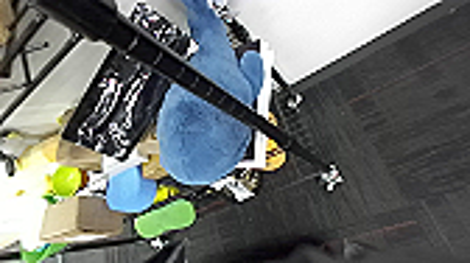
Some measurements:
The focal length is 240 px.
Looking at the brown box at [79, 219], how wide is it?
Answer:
10 cm
